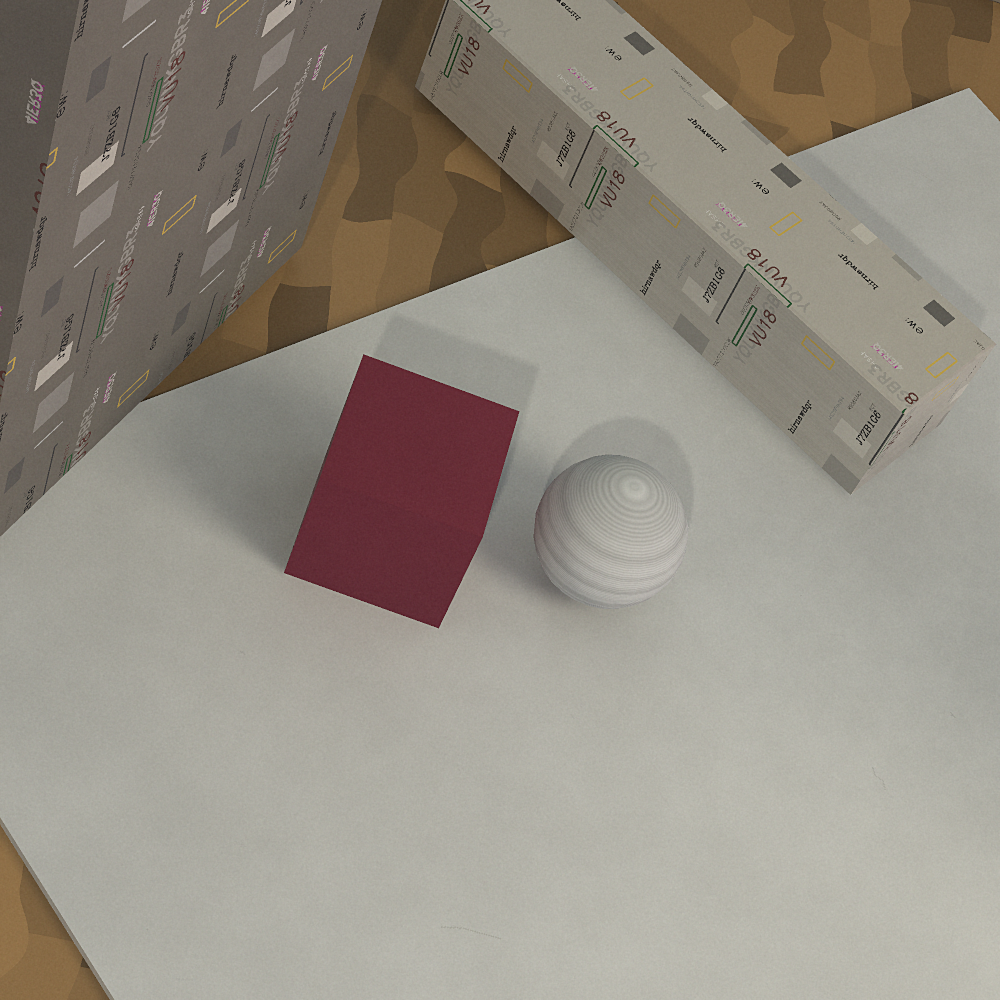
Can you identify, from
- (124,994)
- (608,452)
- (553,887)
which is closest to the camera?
(124,994)

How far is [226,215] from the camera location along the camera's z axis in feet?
2.170

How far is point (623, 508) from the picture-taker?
670 millimetres

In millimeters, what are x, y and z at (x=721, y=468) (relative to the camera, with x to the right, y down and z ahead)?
(66, -9, 743)

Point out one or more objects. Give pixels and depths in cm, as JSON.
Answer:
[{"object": "cube", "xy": [403, 492], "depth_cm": 64.8}]

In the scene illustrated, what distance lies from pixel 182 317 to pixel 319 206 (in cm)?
9.5

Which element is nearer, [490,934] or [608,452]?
[490,934]

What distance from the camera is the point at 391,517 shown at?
2.128ft

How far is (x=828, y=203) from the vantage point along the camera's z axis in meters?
0.760

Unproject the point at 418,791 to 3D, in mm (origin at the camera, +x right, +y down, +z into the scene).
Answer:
(-21, 76, 650)

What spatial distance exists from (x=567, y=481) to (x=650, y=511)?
0.025 m

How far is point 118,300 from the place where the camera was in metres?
0.625

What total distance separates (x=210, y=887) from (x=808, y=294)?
255mm

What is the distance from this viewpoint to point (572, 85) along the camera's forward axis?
0.759 m

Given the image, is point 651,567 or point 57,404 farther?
point 651,567

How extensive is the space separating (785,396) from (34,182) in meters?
0.287

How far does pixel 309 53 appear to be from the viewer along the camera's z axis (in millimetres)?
639

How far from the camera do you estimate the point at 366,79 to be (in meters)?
0.800
